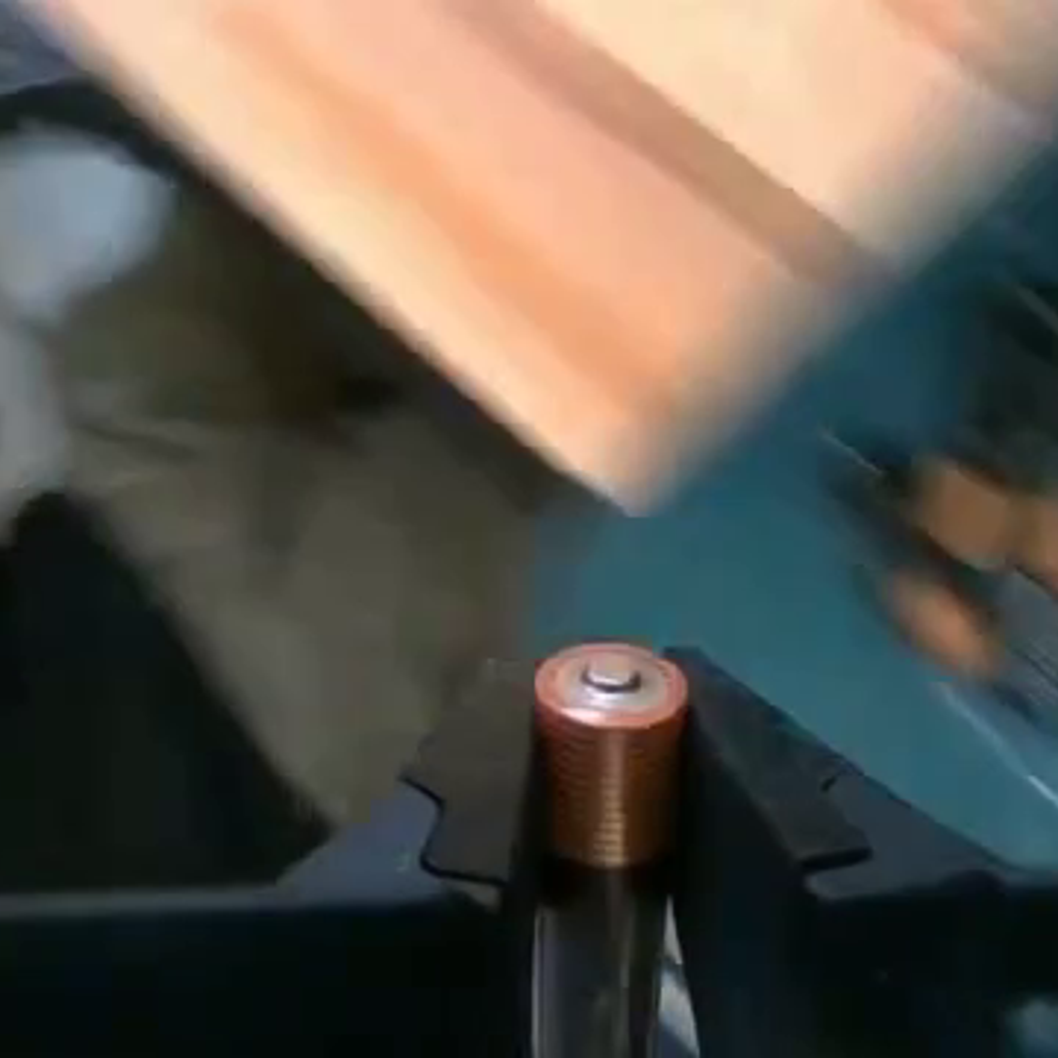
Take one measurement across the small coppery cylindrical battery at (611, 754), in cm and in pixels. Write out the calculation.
True size ~ 2.1 cm
Edge pixels: (611, 645), (611, 865)
Size in the image = 865 - 645 = 220 px
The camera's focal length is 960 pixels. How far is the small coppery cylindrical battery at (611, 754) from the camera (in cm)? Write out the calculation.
Distance = focal length * true size / size in the image = 960 * 2.1 / 220 = 9.2 cm
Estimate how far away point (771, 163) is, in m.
0.189
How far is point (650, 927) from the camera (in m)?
0.094
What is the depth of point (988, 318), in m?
0.177
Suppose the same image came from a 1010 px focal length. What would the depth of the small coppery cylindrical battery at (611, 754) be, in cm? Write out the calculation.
Distance = focal length * true size / size in the image = 1010 * 2.1 / 220 = 9.6 cm
